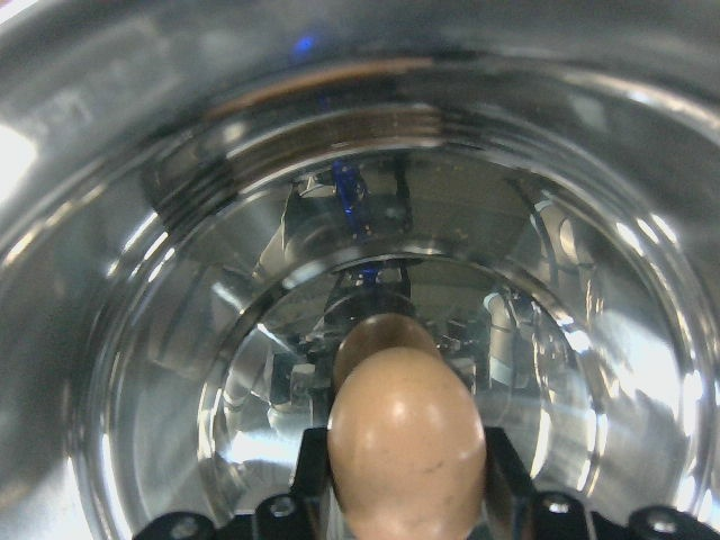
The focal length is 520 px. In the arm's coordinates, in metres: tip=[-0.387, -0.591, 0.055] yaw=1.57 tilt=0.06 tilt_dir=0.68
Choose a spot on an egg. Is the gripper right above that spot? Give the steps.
Egg: at (404, 432)
Where the gripper would land: (403, 458)
Gap right in the image ≈ -0.003 m
Gap up in the image ≈ 0.023 m
Image right, in the arm's axes = (cos(yaw), sin(yaw)) = (cos(1.57), sin(1.57)) = (0.001, 1.000)
Image up, in the arm's axes = (-sin(yaw), cos(yaw)) = (-1.000, 0.001)
Move = gap right × image right + gap up × image up = -0.003 × (0.001, 1.000) + 0.023 × (-1.000, 0.001) = (-0.023, -0.003) m
Goal = tip + move = (-0.387, -0.591) + (-0.023, -0.003) = (-0.410, -0.594) m
Distance to move = √((-0.023)² + (-0.003)²) = 0.023 m
Lined up (within 0.02 m)? 0.023 ≥ 0.02, so no
